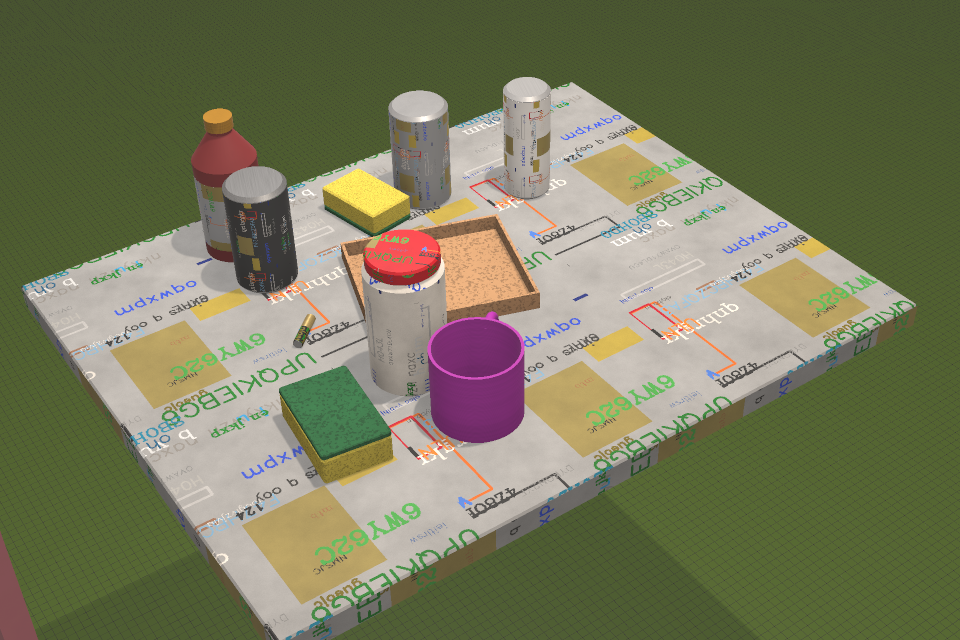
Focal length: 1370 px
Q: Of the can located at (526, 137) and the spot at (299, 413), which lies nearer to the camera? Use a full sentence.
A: Comparing the can located at (526, 137) and the spot at (299, 413), the smaller distance from the camera belongs to the spot at (299, 413).
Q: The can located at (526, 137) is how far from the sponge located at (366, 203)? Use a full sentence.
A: The sponge located at (366, 203) and the can located at (526, 137) sit about 19cm from each other.
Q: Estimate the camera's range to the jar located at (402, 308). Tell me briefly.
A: The depth at the jar located at (402, 308) is 125cm.
